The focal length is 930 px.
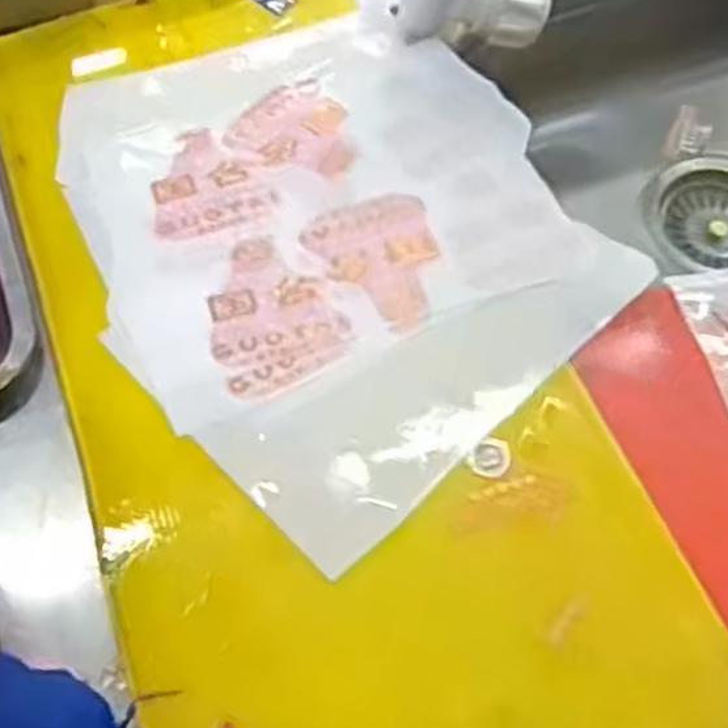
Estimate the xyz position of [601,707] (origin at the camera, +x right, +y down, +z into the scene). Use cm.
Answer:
(9.1, 13.6, 40.5)

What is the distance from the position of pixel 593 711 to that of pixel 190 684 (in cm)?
16.3

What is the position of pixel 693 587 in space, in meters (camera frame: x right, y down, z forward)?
(0.135, 0.093, 0.433)

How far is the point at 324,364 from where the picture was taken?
470mm

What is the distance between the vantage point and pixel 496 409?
0.463 meters

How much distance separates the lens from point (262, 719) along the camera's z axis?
15.27 inches

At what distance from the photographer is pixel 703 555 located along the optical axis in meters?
0.442

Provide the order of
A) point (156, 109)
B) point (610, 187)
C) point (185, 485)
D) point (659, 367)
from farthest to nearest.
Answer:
1. point (610, 187)
2. point (156, 109)
3. point (659, 367)
4. point (185, 485)

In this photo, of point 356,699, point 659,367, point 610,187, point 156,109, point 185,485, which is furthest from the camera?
point 610,187

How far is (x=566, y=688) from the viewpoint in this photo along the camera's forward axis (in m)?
0.406

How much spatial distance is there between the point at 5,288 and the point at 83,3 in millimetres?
229

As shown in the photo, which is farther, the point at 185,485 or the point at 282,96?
the point at 282,96

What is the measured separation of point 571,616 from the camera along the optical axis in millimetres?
419

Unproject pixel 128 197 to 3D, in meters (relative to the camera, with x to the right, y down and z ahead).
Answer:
(-0.134, -0.095, 0.508)

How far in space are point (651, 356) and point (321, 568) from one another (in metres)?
0.196

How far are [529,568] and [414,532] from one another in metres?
0.050

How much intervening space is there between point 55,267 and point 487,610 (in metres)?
0.272

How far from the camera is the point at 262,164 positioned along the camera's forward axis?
20.84 inches

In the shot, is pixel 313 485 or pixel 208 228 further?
pixel 208 228

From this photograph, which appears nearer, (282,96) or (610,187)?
(282,96)

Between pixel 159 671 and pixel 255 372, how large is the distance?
0.483 ft

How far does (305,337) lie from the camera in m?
0.477

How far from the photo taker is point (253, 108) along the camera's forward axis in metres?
0.549
